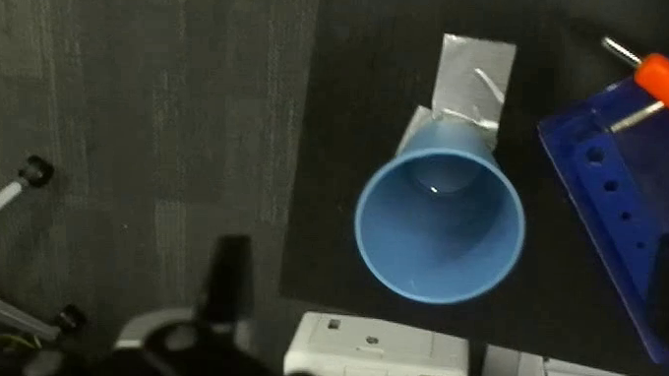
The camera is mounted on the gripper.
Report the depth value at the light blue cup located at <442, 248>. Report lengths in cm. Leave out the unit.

43.6

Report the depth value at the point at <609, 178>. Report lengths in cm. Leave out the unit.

41.7

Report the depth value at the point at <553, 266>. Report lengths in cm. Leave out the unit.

50.9

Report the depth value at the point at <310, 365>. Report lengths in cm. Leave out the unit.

138.7

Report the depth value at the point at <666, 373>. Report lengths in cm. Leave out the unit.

51.9

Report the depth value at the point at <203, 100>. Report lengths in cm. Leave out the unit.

143.1

